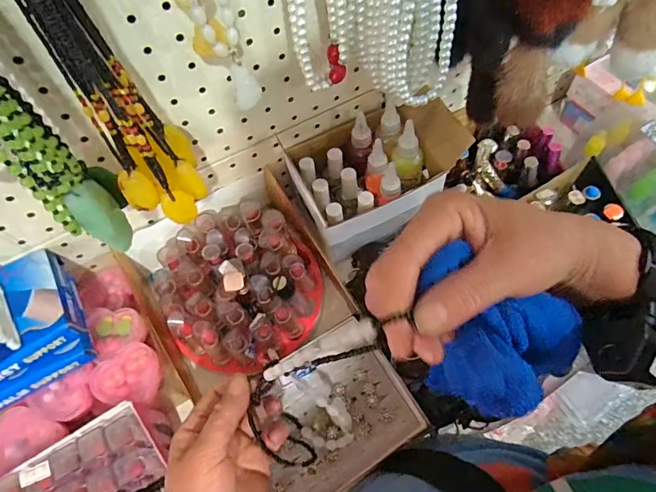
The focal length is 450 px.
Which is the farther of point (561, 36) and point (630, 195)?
point (630, 195)

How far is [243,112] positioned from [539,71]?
256 mm

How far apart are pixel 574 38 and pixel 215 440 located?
422 millimetres

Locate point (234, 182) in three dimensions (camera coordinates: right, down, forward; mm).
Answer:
(-100, -68, 484)

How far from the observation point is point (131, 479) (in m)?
0.355

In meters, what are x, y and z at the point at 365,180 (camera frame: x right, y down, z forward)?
(0.043, -0.075, 0.504)

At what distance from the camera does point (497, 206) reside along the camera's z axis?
22.2 cm

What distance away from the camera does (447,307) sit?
0.198 m

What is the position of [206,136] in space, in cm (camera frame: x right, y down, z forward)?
(-11.1, -10.1, 41.7)

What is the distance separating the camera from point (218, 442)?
305 millimetres

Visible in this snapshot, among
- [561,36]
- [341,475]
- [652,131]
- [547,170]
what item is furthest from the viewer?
[547,170]

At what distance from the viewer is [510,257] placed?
0.669 ft

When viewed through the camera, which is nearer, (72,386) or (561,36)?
(561,36)

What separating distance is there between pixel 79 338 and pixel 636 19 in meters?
0.532

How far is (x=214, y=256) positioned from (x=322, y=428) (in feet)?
0.625

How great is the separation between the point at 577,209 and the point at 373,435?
0.379 m

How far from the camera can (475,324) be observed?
0.227 meters

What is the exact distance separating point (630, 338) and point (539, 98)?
20.8 centimetres

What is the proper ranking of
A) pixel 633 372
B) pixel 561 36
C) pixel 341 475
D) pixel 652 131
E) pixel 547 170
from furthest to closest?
pixel 547 170, pixel 652 131, pixel 341 475, pixel 561 36, pixel 633 372

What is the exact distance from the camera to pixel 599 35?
36.6 cm

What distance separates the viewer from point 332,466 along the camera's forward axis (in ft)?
1.295

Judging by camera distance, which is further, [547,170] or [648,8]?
[547,170]

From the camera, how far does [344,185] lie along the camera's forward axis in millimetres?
485
